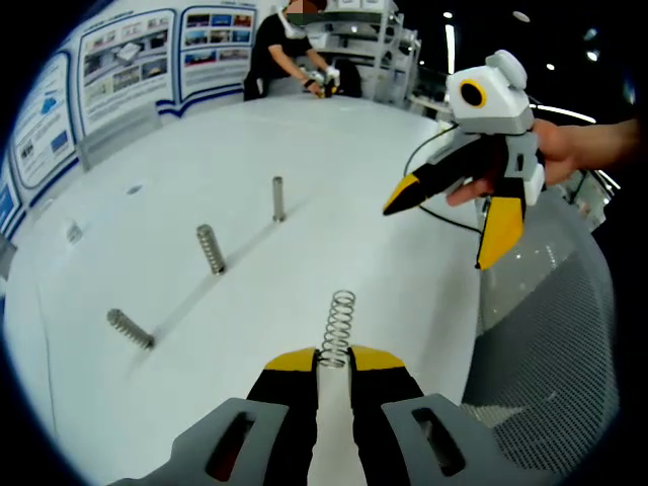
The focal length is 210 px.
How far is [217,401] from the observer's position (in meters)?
0.118

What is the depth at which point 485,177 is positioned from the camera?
16.2cm

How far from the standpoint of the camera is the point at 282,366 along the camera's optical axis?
8.4 centimetres

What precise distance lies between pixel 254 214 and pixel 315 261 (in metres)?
0.111

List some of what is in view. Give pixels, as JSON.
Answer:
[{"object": "spring", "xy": [342, 315]}]

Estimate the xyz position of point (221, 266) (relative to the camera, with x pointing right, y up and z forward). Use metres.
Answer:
(-0.108, -0.019, 0.198)

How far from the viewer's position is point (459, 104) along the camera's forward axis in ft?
0.448

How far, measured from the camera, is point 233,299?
18.4 centimetres

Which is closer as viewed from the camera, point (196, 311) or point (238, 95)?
point (196, 311)

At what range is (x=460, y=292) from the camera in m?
0.215

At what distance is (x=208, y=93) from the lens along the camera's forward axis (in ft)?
5.062

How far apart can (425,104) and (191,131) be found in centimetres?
542.8

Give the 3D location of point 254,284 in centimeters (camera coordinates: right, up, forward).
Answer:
(-7.1, -3.5, 19.9)

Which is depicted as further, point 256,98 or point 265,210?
point 256,98

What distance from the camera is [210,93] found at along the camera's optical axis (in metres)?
1.564

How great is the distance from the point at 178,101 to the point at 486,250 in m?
2.412

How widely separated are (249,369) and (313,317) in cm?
7.2

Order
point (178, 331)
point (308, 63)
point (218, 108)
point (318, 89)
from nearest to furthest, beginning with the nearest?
point (178, 331) → point (218, 108) → point (318, 89) → point (308, 63)
